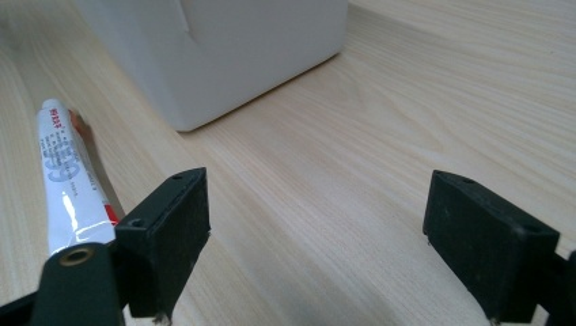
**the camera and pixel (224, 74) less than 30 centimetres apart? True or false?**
True.

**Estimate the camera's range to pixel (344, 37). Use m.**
Approx. 0.248 metres.

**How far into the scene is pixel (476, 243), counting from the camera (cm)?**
Approx. 7.5 centimetres.

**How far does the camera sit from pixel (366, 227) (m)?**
Approx. 0.152 metres.

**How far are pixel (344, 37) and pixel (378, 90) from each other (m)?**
Approx. 0.061 metres.

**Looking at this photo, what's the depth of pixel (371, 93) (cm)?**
Approx. 22.0 centimetres.

